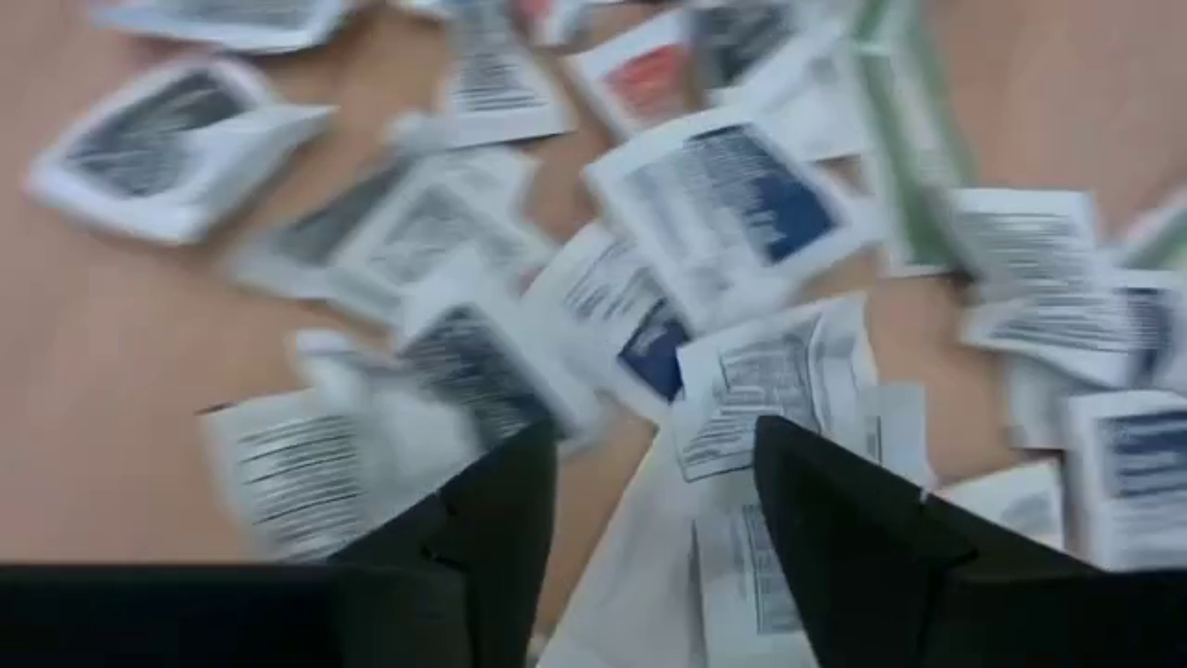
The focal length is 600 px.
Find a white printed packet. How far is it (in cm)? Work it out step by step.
Position in the image: (151, 169)
Edges: (92, 224), (258, 72)
Size in the image = √((258 - 92)² + (224 - 72)²) = 225 px
Physical size ≈ 4.9 cm
Depth = focal length × physical size / size in the image = 600 × 4.9 / 225 = 13.1 cm
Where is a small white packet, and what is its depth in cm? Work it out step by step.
Position in the image: (627, 73)
Edges: (591, 101), (688, 56)
Size in the image = √((688 - 591)² + (101 - 56)²) = 107 px
Physical size ≈ 2.8 cm
Depth = focal length × physical size / size in the image = 600 × 2.8 / 107 = 15.7 cm
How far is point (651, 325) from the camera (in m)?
0.13
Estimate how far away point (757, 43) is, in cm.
15.6
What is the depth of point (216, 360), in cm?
12.7
